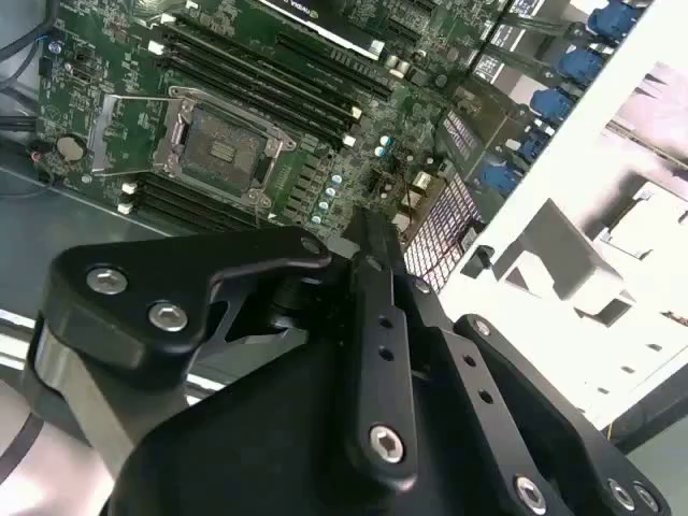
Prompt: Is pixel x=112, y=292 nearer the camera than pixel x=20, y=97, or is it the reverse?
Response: pixel x=112, y=292

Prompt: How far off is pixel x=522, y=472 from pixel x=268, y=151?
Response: approx. 31.0 centimeters

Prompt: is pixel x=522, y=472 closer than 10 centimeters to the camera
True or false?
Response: true

